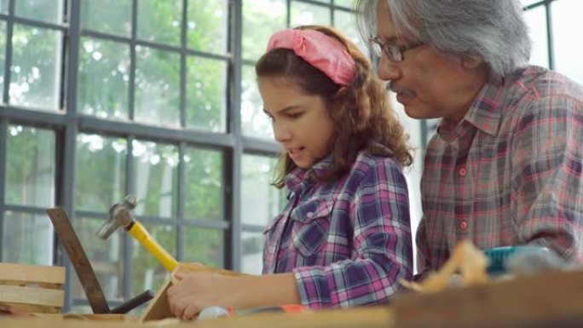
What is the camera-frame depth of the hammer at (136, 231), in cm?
239.3
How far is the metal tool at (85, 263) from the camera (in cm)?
197.2
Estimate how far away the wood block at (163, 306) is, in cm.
183.6
